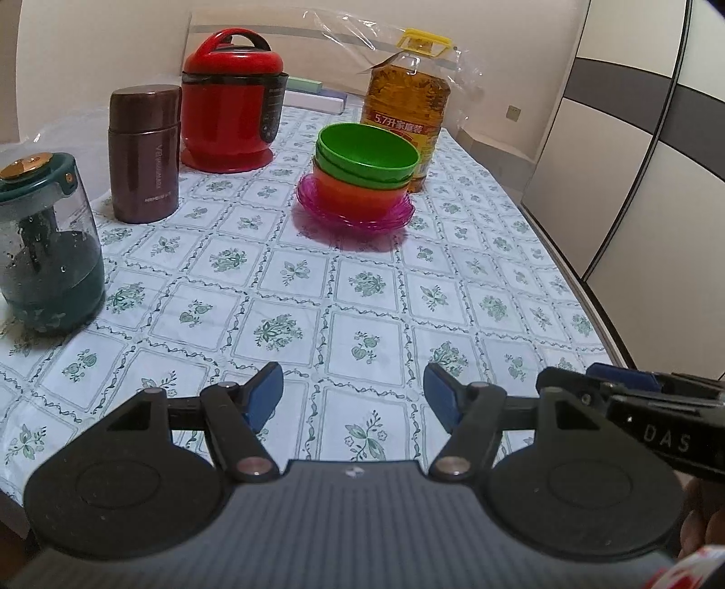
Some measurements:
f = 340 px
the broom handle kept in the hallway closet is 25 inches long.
[request] camera to the surface at [471, 72] distance pls
Use a full sentence.
[reply] The distance between the lens and the surface at [471, 72] is 157 centimetres.
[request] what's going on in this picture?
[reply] a black gripper is held over a table covered with a patterned cloth, with some kitchen things like bowls, a flask, a jug, a red cooker and a bottle of oil toward the back and left.
[request] Tell me the distance between the camera and the orange bowl at [357, 193]. Use a full sentence.
[reply] Looking through the camera, the orange bowl at [357, 193] is about 43 centimetres away.
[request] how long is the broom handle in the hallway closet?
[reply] the broom handle is 25 inches long.
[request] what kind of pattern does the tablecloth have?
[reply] it has a grid of diamond-like squares with little green leafy plants printed in them.
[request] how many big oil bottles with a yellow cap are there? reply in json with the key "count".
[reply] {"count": 1}
